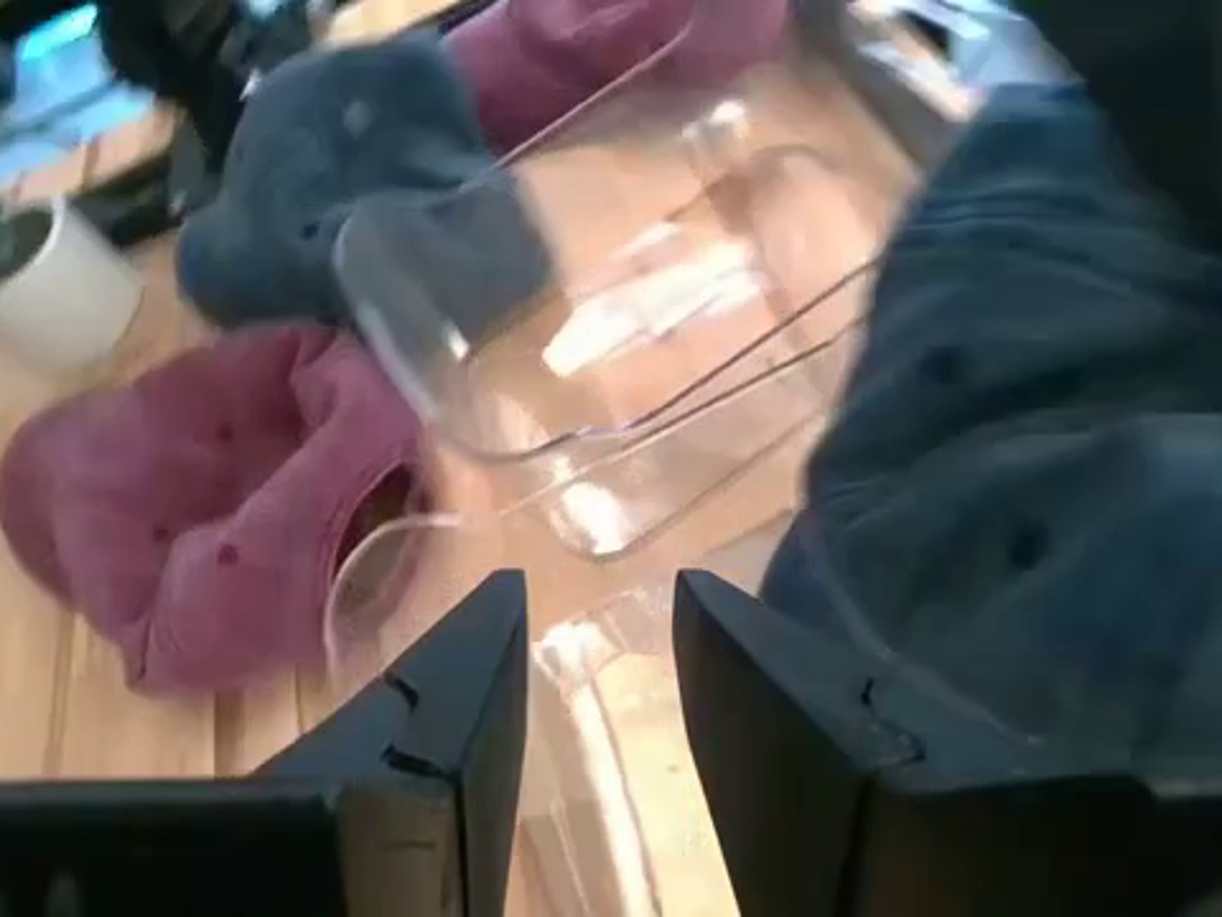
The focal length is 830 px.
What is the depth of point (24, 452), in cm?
46.6
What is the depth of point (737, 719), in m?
0.083
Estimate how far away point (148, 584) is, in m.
0.379
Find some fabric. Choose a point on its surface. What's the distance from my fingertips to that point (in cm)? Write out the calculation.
Where the fingertips would meet: pixel (612, 601), depth ~ 10.9 cm
Fabric: pixel (357, 128), depth ~ 43.6 cm
Ahead = object depth - fingertip depth = 43.6 - 10.9 = 32.7 cm
Right of the fingertips ~ -10.4 cm
Down from the fingertips ~ -19.6 cm
Distance = sqrt(ahead**2 + right**2 + down**2) = sqrt(32.7**2 + (-10.4)**2 + (-19.6)**2) = 39.5 cm
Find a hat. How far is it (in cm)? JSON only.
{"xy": [194, 482], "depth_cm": 43.2}
